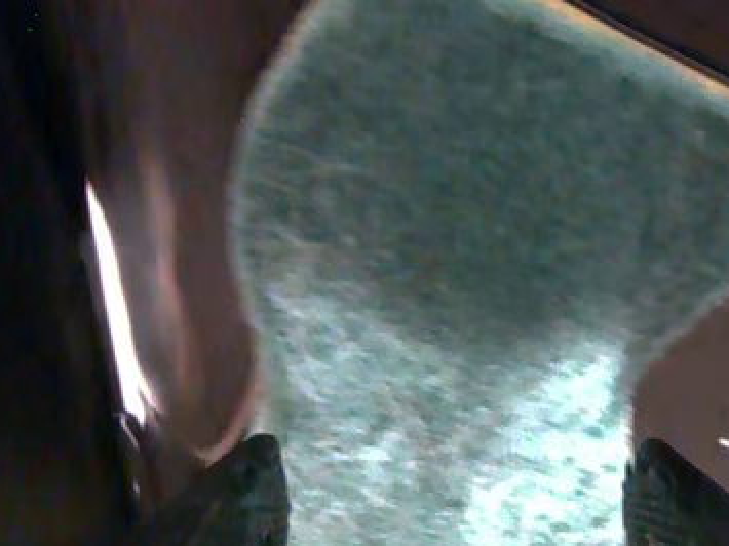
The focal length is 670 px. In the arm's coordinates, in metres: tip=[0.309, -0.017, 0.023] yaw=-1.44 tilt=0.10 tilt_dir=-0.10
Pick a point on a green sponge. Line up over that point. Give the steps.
Green sponge: pixel (518, 189)
Spot straight below the gripper: (446, 362)
Error right in the image: about 0.012 m
Error up in the image: about 0.034 m
Image right, in the arm's axes = (cos(yaw), sin(yaw)) = (cos(-1.44), sin(-1.44)) = (0.130, -0.991)
Image up, in the arm's axes = (-sin(yaw), cos(yaw)) = (0.991, 0.130)
Move = error right * image right + error up * image up = 0.012 * (0.130, -0.991) + 0.034 * (0.991, 0.130) = (0.035, -0.007) m
Goal = tip + move = (0.309, -0.017) + (0.035, -0.007) = (0.344, -0.024) m
Distance to move = sqrt(0.035^2 + (-0.007)^2) = 0.036 m
Already lined up (within 0.02 m)? 0.036 >= 0.02, so no
